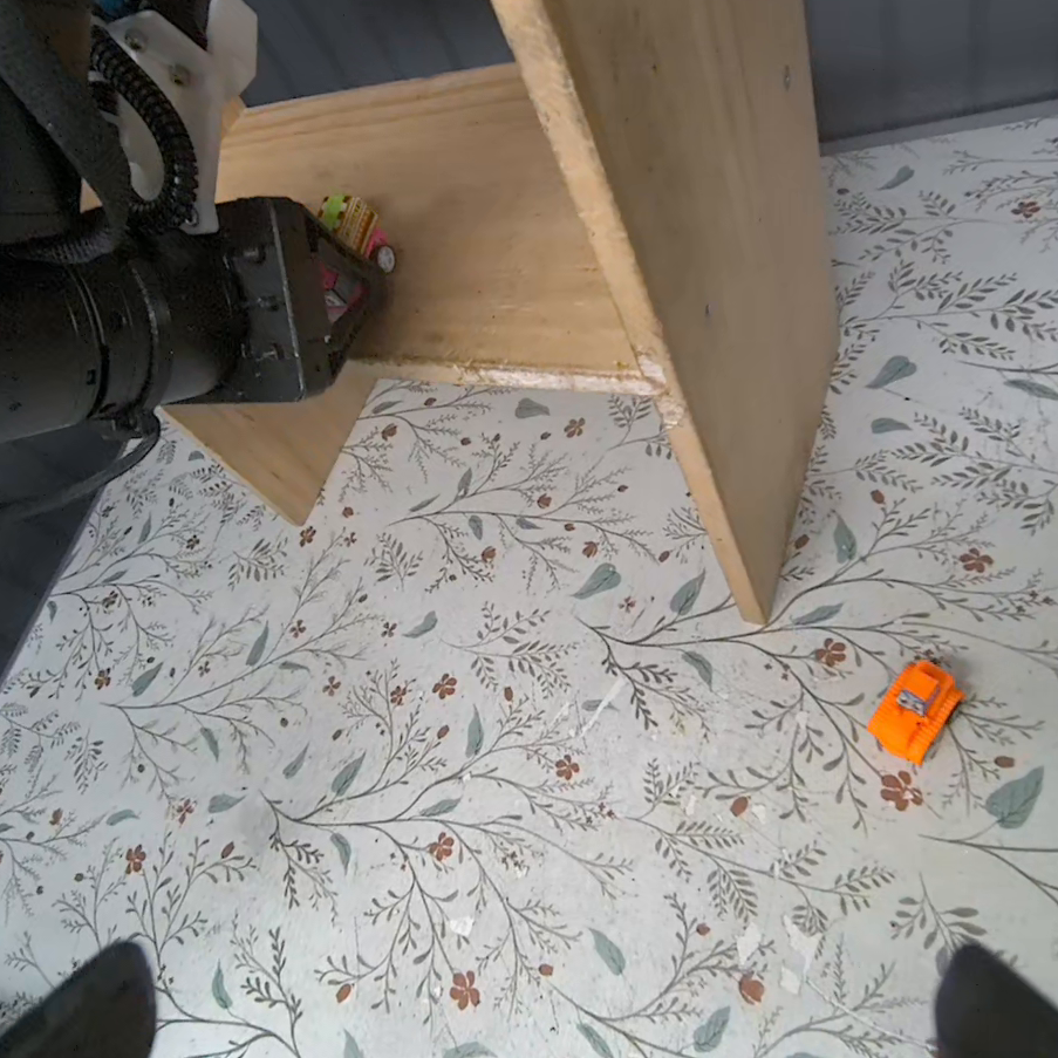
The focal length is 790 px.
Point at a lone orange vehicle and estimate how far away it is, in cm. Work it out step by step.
Location: (916, 710)
Opposite edges: (888, 752), (943, 668)
Apparent size = √((943 - 888)² + (752 - 668)²) = 100 px
True size ≈ 4.7 cm
Depth = focal length · true size / apparent size = 790 · 4.7 / 100 = 37.1 cm
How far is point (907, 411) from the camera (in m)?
0.488
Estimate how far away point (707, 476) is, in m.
0.341
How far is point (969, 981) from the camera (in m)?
0.090
